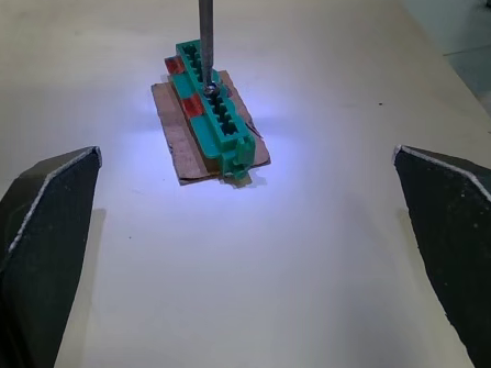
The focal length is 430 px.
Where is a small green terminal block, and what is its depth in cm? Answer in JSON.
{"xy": [223, 135], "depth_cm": 11.4}
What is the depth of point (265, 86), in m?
0.138
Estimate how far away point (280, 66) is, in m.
0.144
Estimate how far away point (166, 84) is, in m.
0.145
